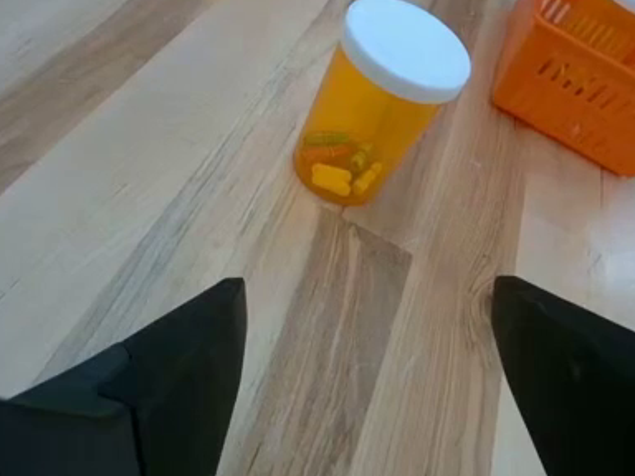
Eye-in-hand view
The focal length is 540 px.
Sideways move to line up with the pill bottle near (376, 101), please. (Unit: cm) right: 0.5
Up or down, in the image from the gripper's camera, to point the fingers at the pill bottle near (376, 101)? up
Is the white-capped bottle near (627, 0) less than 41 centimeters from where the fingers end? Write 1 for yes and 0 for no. 1
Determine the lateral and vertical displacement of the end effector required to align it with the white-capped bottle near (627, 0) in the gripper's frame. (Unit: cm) right: 14.7, up: 6.3
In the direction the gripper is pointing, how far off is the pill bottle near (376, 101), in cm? 7.6
